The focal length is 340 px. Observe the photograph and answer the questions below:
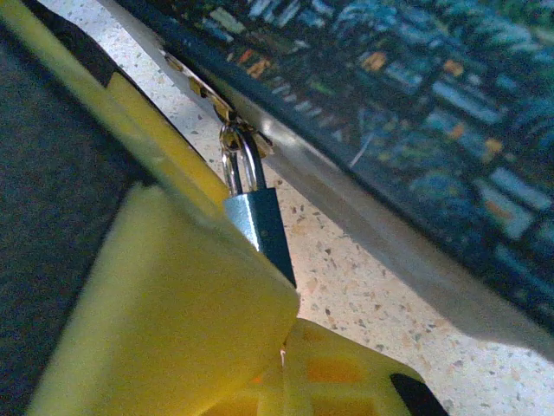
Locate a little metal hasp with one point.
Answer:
(226, 117)

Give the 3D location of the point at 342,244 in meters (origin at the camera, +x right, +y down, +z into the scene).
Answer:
(0.022, 0.012, 0.119)

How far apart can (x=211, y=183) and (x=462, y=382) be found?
0.093m

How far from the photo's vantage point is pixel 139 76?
0.563 ft

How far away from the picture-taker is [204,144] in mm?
148

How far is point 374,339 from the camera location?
4.23 inches

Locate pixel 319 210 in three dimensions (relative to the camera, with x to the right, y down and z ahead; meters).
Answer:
(0.015, 0.000, 0.122)

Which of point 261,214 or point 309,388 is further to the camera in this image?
point 261,214

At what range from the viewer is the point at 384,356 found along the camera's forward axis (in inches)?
2.76

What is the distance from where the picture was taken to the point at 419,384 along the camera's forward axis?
6.0 centimetres

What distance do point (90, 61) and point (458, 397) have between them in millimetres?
139

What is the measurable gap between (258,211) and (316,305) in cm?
4.7

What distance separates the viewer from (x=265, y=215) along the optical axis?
8.7 centimetres

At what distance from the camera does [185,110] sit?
156mm

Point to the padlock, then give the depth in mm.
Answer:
(260, 224), 86 mm

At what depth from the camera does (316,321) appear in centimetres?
11.4

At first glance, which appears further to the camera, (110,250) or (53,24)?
(53,24)

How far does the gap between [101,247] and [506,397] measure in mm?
114

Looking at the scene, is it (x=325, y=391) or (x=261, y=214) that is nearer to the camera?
(x=325, y=391)
